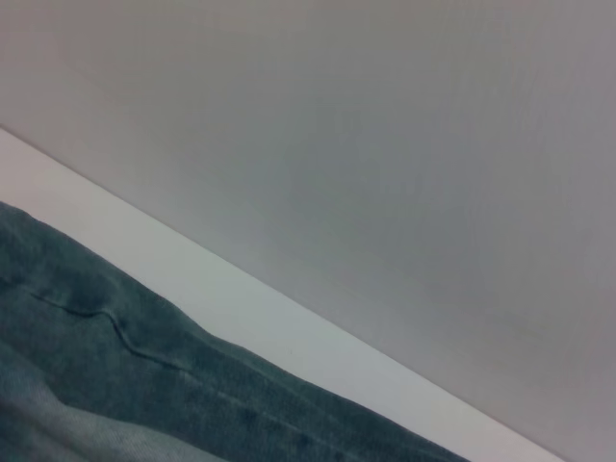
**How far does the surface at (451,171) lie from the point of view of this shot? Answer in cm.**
Roughly 31.5 centimeters from the viewpoint.

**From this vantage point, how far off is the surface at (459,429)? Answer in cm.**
33.5 centimeters.

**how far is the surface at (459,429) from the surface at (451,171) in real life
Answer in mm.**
approx 147 millimeters

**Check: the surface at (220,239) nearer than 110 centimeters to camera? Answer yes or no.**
Yes.

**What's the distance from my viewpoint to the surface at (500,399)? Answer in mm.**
It's about 344 millimeters away.

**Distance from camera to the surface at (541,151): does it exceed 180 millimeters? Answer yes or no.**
Yes.

